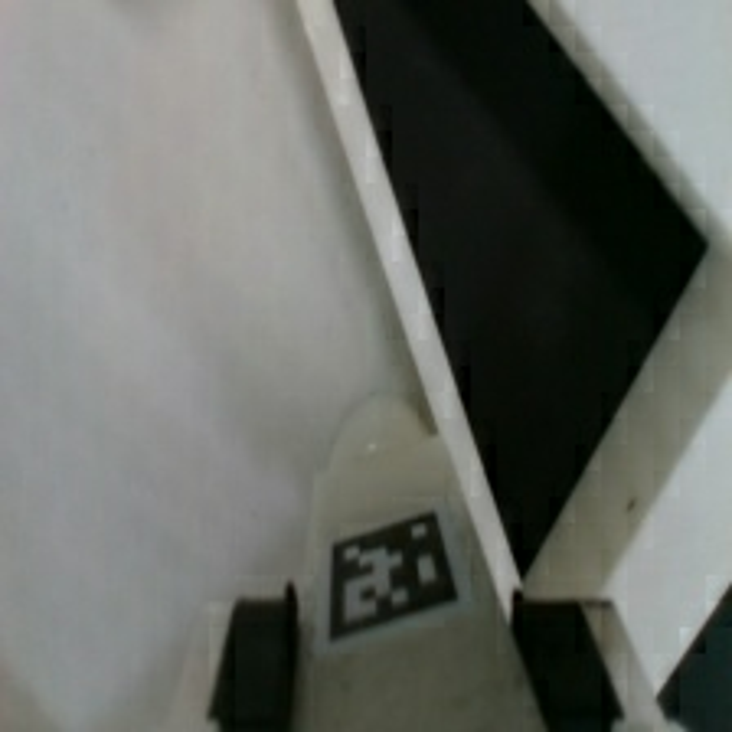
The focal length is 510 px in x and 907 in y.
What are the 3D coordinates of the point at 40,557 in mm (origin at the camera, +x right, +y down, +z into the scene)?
(-111, 37, 174)

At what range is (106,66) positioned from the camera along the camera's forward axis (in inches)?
5.53

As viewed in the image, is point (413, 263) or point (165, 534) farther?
point (165, 534)

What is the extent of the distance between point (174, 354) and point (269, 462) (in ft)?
0.108

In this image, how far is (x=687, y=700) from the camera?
0.492ft

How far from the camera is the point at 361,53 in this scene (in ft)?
0.428

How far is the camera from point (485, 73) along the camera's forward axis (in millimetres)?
127

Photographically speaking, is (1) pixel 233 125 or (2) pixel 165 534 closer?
(1) pixel 233 125

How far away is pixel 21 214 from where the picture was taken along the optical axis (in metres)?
0.152

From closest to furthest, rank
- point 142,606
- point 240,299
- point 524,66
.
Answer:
point 524,66 < point 240,299 < point 142,606

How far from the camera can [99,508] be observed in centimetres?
16.7

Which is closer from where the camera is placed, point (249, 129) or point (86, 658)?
point (249, 129)

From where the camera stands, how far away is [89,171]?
147 mm

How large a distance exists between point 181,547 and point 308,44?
0.096 m

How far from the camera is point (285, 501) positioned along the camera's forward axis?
156 millimetres

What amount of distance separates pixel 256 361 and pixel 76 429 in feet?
0.203

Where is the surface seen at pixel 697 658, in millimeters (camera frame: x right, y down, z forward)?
(93, 48, 147)

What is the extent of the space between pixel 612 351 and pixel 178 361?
4.78 inches

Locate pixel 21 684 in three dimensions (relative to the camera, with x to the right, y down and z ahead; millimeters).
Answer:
(-126, 66, 186)

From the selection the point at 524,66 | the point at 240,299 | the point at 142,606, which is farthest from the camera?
the point at 142,606

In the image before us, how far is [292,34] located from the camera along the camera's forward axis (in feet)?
0.433

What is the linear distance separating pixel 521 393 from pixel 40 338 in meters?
0.143
